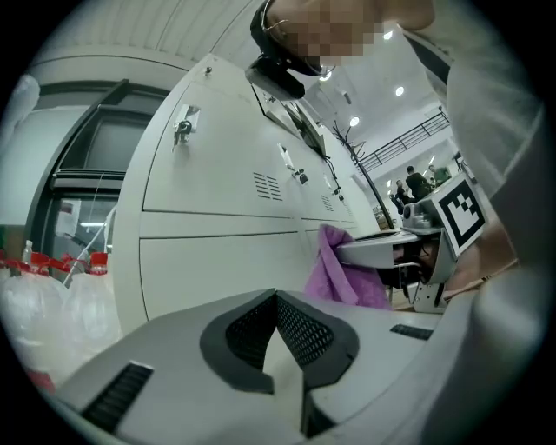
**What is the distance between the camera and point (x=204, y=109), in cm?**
22.6

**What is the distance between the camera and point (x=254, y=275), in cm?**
17.7

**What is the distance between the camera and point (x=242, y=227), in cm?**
19.5

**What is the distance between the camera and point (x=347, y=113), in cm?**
370.1

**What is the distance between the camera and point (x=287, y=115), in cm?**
65.5

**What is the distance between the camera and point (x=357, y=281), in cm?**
13.8

